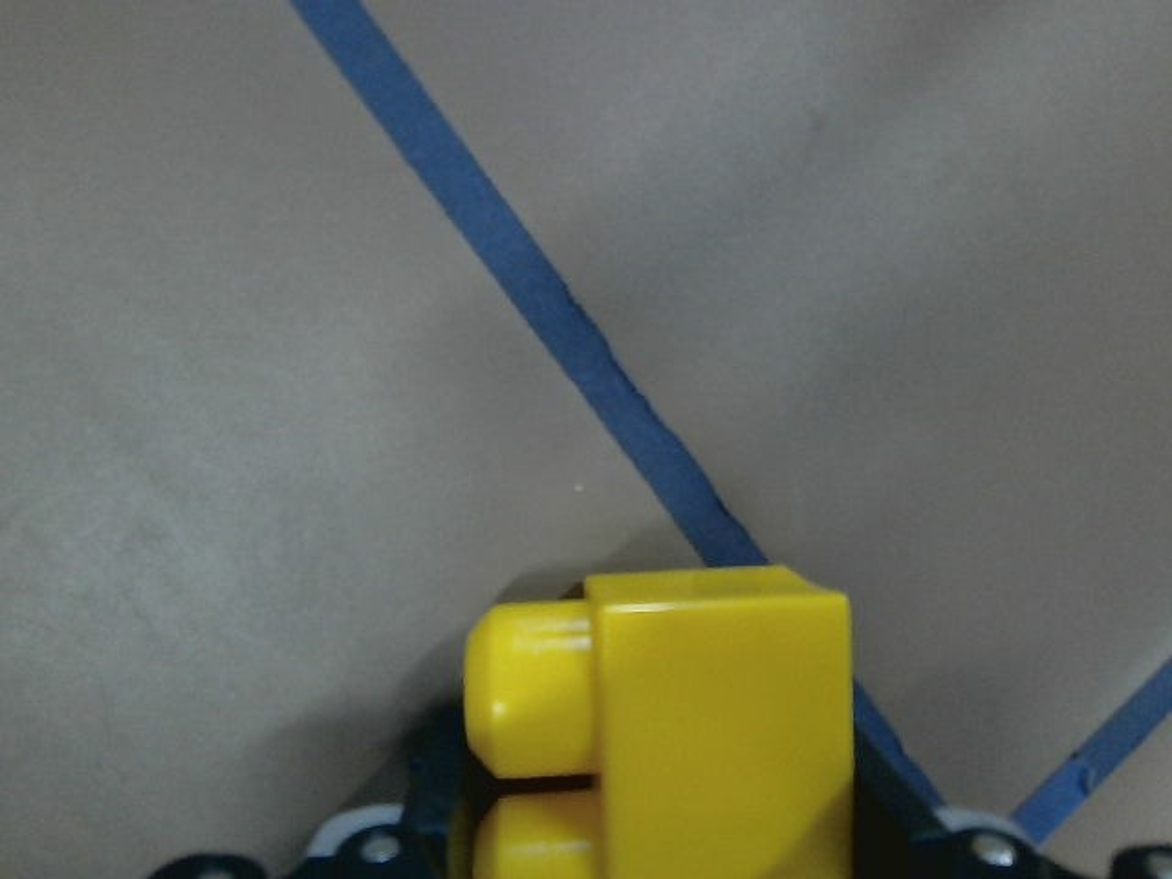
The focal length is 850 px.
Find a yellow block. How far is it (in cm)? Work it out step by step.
Location: (698, 687)
Edge pixels: (467, 723), (850, 723)
Span in the image = 850 − 467 = 383 px
True span ≈ 5.7 cm
Depth = focal length × true span / span in the image = 850 × 5.7 / 383 = 12.7 cm
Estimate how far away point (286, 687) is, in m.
0.14
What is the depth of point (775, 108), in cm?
16.3
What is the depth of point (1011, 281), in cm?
17.5
